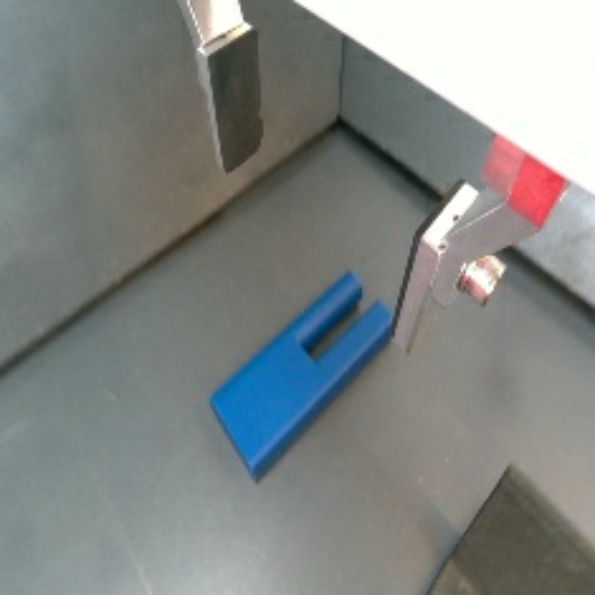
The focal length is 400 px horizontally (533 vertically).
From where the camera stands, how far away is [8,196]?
212mm

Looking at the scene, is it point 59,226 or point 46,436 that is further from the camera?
point 59,226

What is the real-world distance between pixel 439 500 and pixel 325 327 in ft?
0.285

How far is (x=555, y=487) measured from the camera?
19.0cm

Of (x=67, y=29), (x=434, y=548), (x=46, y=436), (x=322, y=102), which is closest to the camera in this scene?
(x=434, y=548)

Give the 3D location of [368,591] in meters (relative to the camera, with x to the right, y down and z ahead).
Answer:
(0.031, 0.095, 0.168)

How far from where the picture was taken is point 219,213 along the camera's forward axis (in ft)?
0.920

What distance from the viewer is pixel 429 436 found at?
0.202 meters

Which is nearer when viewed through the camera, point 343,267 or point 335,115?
point 343,267

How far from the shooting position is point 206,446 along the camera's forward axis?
199mm

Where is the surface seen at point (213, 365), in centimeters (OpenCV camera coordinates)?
(-4.7, 2.9, 22.2)

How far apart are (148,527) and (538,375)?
21.2 centimetres

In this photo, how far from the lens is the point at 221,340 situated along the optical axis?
0.754ft

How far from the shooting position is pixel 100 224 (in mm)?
234

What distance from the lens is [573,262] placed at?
23.5 cm

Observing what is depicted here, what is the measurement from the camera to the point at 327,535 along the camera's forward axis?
17.9cm

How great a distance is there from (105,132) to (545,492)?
27.9cm

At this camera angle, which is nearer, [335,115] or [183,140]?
[183,140]

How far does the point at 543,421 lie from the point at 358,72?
0.752 feet

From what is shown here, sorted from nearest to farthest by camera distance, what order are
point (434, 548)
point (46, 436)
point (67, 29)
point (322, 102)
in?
point (434, 548), point (46, 436), point (67, 29), point (322, 102)

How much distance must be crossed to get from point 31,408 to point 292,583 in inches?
6.03

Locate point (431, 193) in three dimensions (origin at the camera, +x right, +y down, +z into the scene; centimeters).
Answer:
(9.9, -5.7, 29.1)
